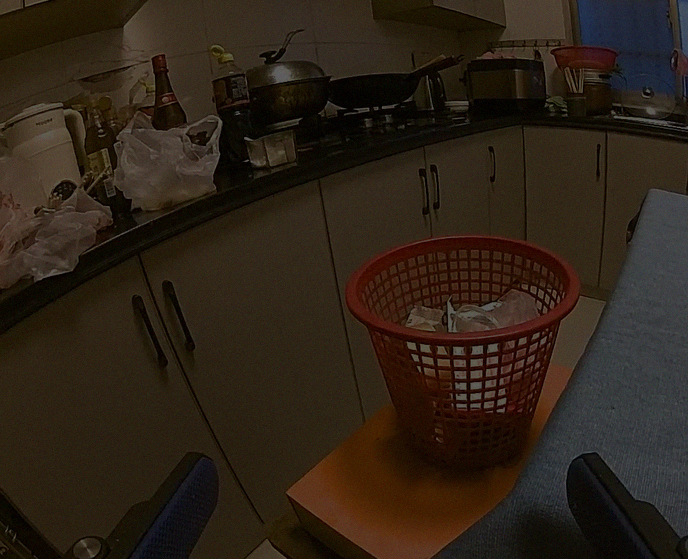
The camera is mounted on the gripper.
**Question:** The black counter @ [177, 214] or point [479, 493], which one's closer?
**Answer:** Point [479, 493] is nearer the lens.

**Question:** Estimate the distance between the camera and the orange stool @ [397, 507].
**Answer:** It's 35.6 cm away.

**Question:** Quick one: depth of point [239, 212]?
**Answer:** That's 72.1 cm.

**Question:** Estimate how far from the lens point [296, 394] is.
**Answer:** The camera is 89.7 cm from point [296, 394].

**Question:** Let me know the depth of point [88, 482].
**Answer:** The camera is 55.3 cm from point [88, 482].

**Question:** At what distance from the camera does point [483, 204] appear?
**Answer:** About 140.4 cm from the camera.

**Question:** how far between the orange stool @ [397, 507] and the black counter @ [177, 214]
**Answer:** Close to 52.4 cm.

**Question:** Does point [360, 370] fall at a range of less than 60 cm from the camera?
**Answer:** No

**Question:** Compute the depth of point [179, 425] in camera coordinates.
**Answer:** 68.3 cm.

